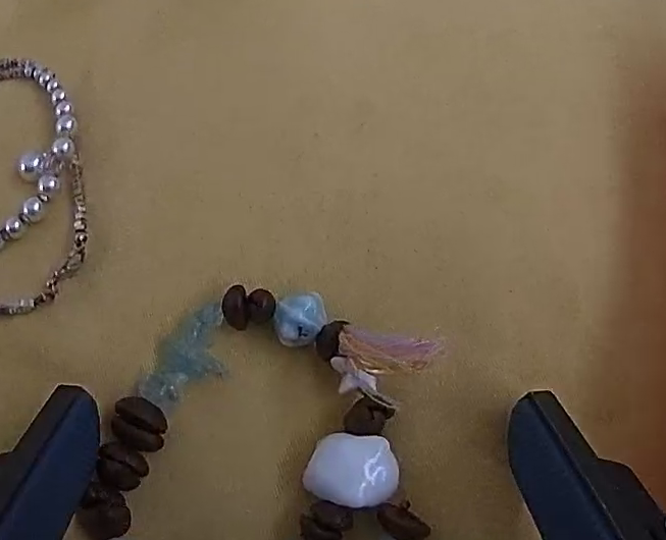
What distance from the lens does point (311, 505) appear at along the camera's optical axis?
0.365 ft

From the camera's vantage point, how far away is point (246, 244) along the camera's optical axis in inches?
5.31

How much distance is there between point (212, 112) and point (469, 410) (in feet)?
0.305

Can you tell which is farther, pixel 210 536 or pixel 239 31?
pixel 239 31

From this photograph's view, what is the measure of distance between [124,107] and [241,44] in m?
0.037

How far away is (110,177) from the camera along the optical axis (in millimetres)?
141

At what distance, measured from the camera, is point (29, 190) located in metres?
0.139

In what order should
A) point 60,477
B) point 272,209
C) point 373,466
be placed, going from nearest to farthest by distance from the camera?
point 60,477 → point 373,466 → point 272,209

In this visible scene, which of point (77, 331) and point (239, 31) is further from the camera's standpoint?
point (239, 31)

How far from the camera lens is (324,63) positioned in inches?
6.31

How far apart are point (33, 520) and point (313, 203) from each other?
0.293ft

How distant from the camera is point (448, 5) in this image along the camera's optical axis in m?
0.173

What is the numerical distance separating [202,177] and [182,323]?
36mm

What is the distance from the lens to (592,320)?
0.129m

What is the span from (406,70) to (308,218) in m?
0.053

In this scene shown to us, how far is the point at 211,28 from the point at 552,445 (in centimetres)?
13.8

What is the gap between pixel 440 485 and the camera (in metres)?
0.113

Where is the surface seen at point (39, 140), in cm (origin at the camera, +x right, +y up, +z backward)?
(-7.5, 3.3, -14.6)

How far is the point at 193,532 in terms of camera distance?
0.350 ft

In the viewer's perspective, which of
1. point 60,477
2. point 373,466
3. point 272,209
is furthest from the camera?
point 272,209

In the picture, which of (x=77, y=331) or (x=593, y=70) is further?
(x=593, y=70)

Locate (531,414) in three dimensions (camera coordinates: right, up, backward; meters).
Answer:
(0.034, -0.025, -0.103)

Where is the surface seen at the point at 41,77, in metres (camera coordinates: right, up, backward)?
(-0.080, 0.052, -0.153)
